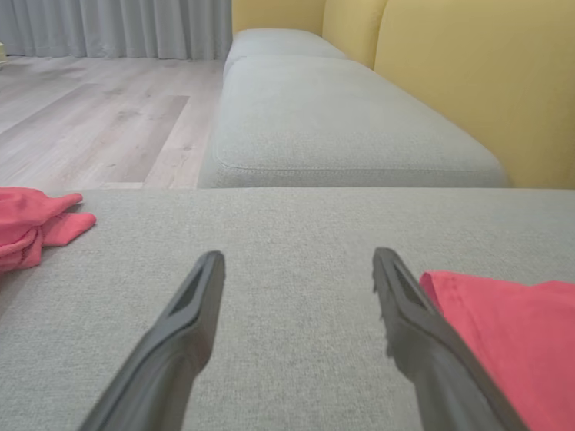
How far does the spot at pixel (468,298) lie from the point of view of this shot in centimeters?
23.1

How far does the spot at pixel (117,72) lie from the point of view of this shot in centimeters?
293.2

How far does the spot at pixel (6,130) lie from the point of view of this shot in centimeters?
170.5

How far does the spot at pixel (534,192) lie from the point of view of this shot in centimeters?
48.4

